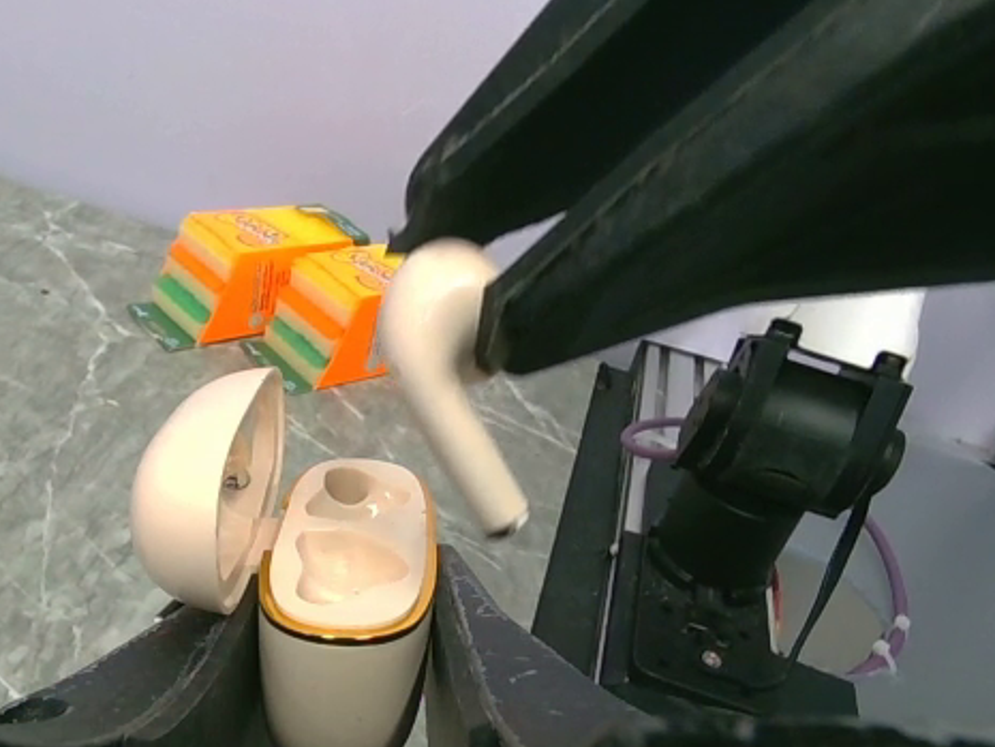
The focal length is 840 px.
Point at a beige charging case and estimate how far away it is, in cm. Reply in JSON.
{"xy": [343, 563], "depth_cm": 11.3}
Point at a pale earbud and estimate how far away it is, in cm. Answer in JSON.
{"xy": [429, 309], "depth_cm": 8.4}
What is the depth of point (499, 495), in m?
0.088
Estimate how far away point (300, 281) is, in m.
0.570
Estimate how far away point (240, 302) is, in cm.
58.1
